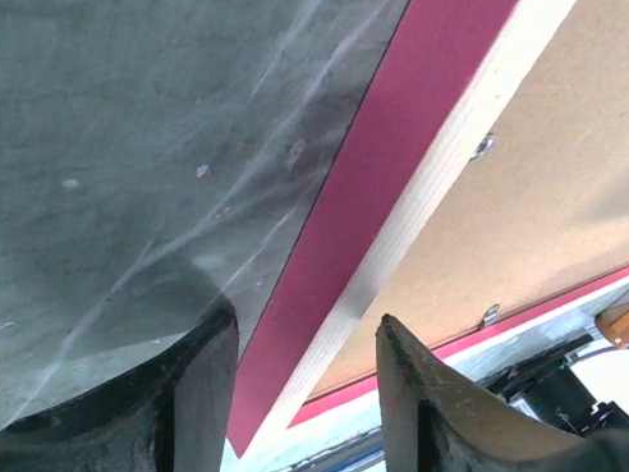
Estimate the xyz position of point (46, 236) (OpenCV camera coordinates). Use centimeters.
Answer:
(-4.6, 0.0, 9.5)

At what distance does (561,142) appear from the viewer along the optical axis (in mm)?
154

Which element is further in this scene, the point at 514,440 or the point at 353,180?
the point at 353,180

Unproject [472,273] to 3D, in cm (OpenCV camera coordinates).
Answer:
(5.8, 1.4, 20.1)

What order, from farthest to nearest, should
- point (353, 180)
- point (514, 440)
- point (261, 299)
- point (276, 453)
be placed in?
point (276, 453) → point (261, 299) → point (353, 180) → point (514, 440)

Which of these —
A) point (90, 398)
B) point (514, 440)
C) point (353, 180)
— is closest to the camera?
point (514, 440)

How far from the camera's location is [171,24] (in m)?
0.078

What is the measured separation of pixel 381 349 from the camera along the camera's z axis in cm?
14.3

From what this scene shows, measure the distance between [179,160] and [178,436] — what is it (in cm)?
4.8

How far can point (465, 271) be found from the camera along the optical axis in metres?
0.197

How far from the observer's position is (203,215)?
113 millimetres

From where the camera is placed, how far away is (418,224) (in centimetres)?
12.0

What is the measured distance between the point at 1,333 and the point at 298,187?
0.218 ft

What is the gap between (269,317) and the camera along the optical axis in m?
0.158

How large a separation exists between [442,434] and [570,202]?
0.153m

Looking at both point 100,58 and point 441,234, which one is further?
point 441,234

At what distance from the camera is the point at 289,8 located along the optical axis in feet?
0.282

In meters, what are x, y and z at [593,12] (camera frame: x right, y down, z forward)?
(0.057, -0.046, 0.113)

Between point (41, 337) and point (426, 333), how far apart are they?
15.4 centimetres

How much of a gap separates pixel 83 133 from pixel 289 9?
0.119 feet

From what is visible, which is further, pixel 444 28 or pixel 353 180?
pixel 353 180

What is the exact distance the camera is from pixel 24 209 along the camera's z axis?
0.088 m

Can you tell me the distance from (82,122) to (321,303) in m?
0.073
